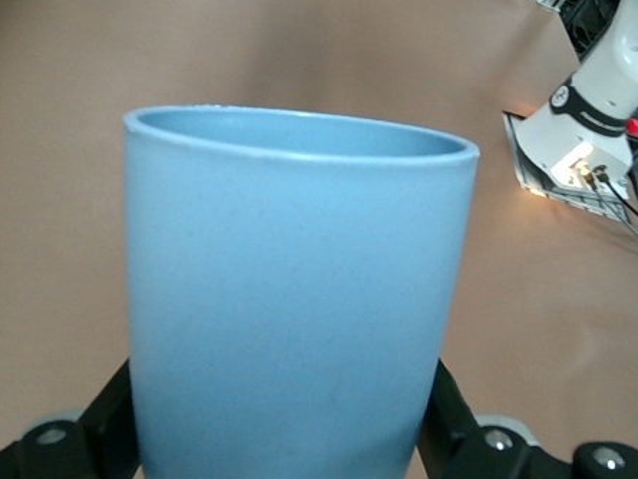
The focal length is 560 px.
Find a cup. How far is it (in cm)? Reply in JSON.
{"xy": [294, 237], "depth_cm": 9.4}
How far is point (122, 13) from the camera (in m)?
0.831
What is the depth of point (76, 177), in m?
0.620
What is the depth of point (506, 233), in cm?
81.7
